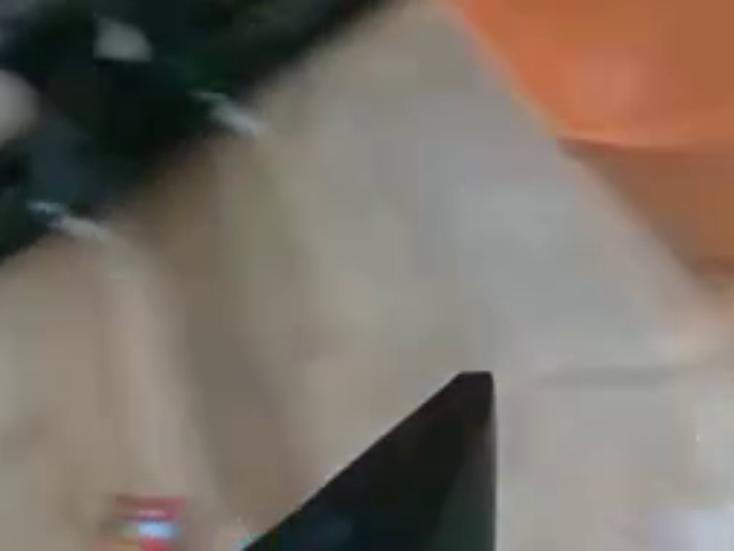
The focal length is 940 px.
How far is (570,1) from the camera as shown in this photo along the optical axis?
425 mm

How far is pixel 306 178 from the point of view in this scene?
0.475 meters

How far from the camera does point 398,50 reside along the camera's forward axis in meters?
0.479

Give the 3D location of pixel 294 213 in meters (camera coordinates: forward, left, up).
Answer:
(0.468, 0.033, 0.030)

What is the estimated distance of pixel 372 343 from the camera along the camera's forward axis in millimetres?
408

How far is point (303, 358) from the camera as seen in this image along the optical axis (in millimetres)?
426

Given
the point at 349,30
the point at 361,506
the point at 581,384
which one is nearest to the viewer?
the point at 361,506

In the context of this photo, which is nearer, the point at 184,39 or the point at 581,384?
the point at 581,384

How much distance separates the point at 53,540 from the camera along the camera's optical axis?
459 millimetres

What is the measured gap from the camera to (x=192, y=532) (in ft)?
1.364

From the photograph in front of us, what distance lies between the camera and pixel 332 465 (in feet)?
1.290

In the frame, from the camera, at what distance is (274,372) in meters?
0.432

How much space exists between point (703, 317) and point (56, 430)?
31.9cm

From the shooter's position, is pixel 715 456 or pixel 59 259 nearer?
pixel 715 456

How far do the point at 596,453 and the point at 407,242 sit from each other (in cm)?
13.5

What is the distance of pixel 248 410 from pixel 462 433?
0.350m

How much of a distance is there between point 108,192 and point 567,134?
34.1 cm

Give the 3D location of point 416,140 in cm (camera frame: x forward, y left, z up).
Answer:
(44.6, -2.4, 6.3)

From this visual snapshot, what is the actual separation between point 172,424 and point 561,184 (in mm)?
207

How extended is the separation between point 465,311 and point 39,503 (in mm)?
228

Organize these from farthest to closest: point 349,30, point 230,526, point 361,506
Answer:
point 349,30 > point 230,526 > point 361,506

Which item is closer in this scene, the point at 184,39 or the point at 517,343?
the point at 517,343

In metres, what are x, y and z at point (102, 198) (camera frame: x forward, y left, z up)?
(0.539, 0.139, 0.042)
